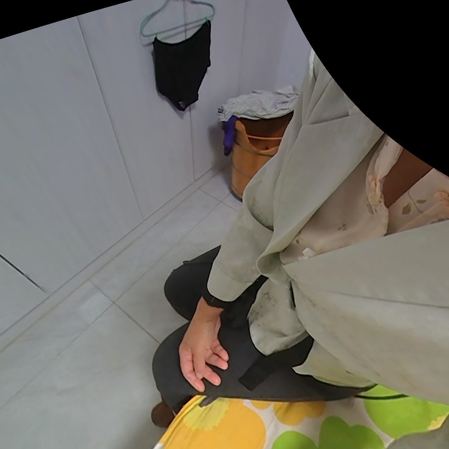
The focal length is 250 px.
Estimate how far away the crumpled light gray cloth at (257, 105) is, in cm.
113.3
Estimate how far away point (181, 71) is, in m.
0.86
